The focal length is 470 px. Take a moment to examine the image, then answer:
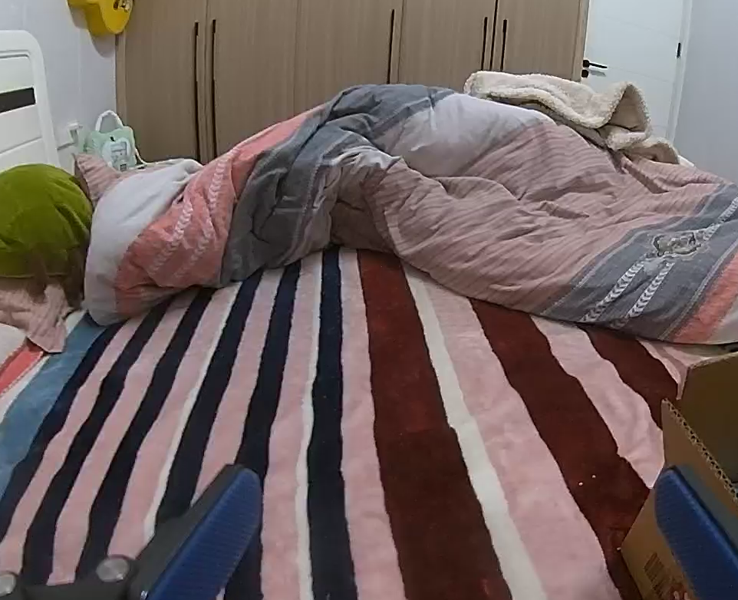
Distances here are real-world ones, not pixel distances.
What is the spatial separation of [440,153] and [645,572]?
70.5 cm

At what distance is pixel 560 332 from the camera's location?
0.586 m

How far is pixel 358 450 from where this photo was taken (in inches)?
16.35

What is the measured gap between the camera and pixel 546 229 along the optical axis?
68.0 cm

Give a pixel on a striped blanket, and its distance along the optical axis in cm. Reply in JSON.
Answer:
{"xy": [346, 464], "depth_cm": 40.0}

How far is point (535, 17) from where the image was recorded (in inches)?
69.53

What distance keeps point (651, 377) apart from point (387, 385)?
0.310 m

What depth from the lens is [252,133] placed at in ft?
6.501

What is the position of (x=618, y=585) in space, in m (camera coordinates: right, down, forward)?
(0.174, 0.209, 0.260)

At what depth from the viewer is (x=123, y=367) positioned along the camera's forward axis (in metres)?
0.552

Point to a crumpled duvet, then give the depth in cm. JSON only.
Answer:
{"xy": [538, 219], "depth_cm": 69.6}

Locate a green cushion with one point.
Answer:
(28, 222)

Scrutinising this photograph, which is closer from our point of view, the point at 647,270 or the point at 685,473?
the point at 685,473

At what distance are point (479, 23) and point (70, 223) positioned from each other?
183.7 cm

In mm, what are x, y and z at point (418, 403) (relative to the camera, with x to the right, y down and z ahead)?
(50, 107, 476)

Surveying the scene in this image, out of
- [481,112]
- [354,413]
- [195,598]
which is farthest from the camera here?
[481,112]

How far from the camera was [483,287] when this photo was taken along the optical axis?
2.196 ft

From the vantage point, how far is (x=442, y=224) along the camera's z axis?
0.734 metres

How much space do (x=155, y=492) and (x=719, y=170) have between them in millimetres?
2976

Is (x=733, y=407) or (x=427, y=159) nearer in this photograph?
(x=733, y=407)
